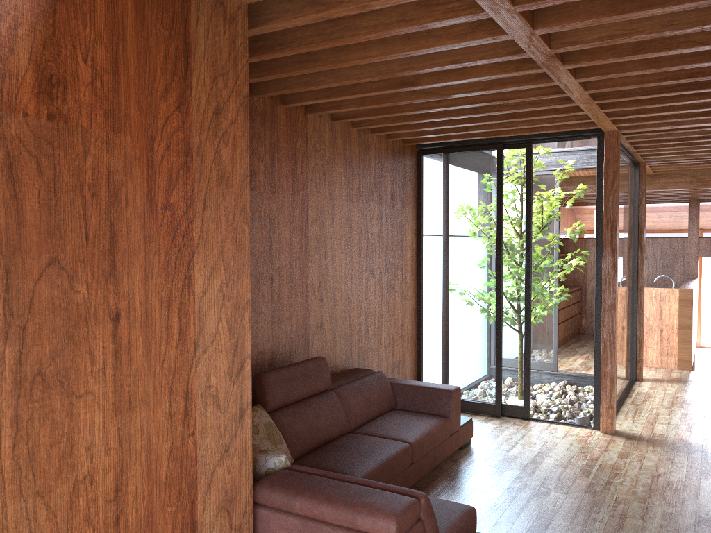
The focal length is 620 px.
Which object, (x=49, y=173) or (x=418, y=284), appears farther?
(x=418, y=284)

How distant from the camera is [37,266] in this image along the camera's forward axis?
1517 millimetres

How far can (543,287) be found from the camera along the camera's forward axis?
6.03 metres

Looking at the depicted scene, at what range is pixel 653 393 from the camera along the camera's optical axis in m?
5.96

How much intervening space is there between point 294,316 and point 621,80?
232 cm

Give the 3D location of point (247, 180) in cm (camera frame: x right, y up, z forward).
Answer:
(-42, 32, 219)

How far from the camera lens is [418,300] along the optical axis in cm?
547

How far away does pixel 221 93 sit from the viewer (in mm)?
2070

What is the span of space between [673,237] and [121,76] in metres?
9.30

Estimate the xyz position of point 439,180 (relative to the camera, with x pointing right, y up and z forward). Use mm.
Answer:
(639, 781, 5344)

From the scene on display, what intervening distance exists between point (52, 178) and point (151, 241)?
1.14 feet

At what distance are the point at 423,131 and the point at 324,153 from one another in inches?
40.0

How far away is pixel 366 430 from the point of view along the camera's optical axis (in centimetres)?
377

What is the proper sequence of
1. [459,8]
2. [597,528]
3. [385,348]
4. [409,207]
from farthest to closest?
[409,207] > [385,348] > [597,528] > [459,8]

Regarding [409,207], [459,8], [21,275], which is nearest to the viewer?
[21,275]

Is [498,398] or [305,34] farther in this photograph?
[498,398]

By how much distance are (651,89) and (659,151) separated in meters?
2.44

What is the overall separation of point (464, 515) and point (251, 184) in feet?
6.76

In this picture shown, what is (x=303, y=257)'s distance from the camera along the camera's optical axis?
3.95 m

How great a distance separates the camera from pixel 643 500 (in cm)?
349

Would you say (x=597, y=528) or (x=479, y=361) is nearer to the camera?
(x=597, y=528)

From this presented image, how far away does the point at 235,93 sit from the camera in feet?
6.98

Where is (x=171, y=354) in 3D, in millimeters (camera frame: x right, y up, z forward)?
(-599, -262, 1897)
